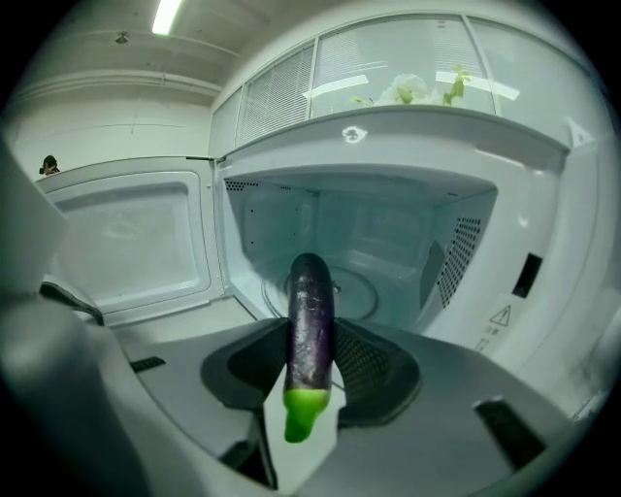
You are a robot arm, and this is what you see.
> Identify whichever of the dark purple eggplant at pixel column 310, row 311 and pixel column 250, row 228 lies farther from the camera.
pixel column 250, row 228
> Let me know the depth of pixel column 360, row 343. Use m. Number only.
0.07
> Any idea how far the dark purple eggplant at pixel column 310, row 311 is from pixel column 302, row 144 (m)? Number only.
0.12
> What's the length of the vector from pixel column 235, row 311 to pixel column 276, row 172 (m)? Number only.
0.24
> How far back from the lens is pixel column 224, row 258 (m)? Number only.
0.23
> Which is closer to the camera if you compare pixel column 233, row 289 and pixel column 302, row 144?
pixel column 302, row 144
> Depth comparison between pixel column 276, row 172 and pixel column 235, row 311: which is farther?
pixel column 235, row 311
